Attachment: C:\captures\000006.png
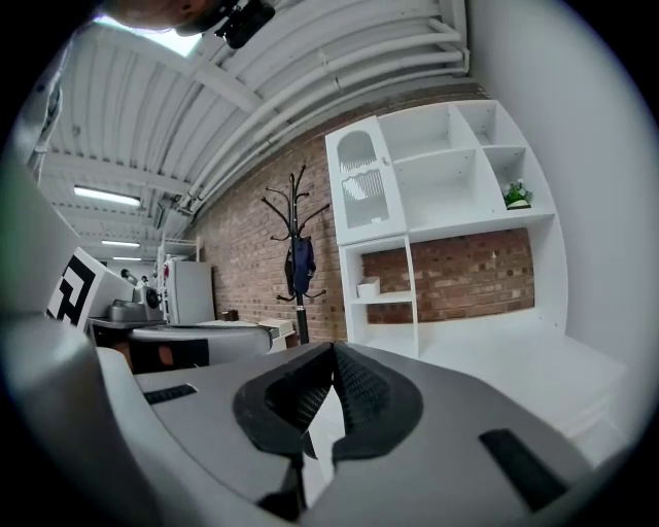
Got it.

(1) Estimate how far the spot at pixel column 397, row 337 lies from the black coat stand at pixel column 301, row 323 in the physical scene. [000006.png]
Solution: 20.2in.
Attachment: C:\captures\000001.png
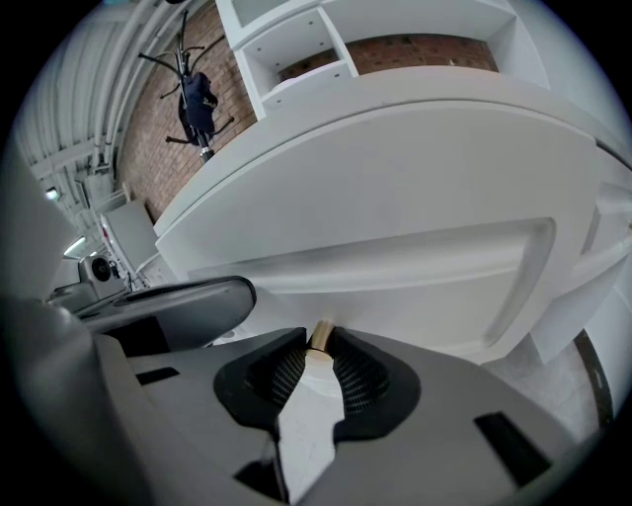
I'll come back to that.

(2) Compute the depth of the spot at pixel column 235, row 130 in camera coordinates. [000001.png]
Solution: 24.5in.
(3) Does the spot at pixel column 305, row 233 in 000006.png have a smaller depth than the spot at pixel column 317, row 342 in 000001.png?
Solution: No.
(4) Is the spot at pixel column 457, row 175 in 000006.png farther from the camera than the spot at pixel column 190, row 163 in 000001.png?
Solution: No.
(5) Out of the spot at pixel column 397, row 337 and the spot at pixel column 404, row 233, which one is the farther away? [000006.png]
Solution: The spot at pixel column 397, row 337.
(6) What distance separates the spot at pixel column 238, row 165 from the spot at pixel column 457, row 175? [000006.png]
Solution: 81.5in.
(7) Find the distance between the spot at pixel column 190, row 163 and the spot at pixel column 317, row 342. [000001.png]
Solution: 54.3in.
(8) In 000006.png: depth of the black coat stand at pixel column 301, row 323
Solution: 30.8in.
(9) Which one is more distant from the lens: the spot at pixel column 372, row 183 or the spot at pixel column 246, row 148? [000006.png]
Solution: The spot at pixel column 246, row 148.
